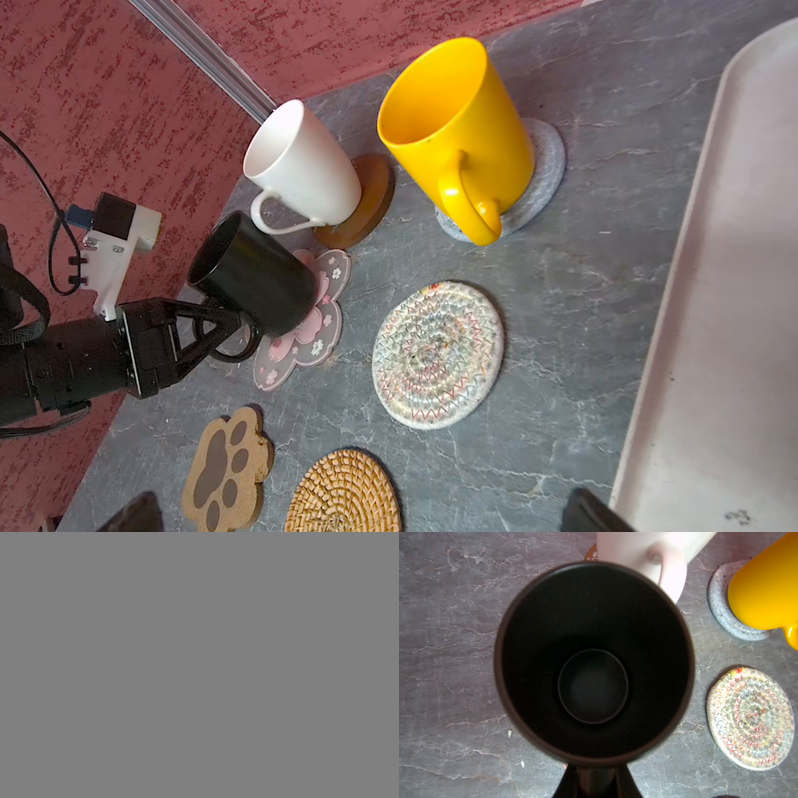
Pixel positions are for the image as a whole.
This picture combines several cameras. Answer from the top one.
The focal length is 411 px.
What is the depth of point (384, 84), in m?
0.526
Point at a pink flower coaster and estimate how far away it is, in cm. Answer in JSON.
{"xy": [316, 321], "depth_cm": 40.7}
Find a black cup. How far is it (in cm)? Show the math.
Position in the image: (252, 283)
Endpoints: (232, 310), (279, 243)
Apparent size = √((279 − 232)² + (310 − 243)²) = 82 px
True size ≈ 7.2 cm
Depth = focal length × true size ÷ apparent size = 411 × 7.2 ÷ 82 = 36.1 cm
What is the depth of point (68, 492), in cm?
64.4
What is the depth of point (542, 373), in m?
0.250
